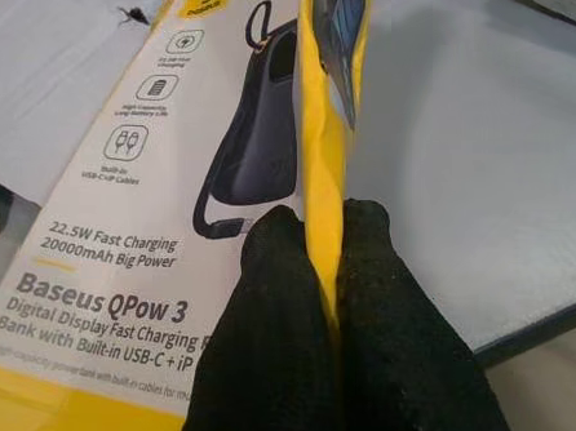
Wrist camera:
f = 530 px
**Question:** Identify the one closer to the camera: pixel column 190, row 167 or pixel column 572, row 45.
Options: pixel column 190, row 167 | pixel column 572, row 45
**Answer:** pixel column 190, row 167

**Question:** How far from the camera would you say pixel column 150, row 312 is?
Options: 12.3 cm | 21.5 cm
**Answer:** 12.3 cm

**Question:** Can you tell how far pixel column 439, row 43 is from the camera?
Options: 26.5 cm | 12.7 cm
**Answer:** 26.5 cm

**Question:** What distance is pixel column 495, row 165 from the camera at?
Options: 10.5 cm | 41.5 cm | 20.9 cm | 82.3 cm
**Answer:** 20.9 cm

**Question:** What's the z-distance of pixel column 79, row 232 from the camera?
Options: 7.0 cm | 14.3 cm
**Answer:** 14.3 cm

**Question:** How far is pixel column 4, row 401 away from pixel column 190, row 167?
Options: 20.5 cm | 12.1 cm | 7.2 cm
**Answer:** 7.2 cm

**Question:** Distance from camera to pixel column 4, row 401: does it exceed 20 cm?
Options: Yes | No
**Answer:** No

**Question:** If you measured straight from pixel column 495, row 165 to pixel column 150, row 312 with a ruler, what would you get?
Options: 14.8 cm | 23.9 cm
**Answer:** 14.8 cm

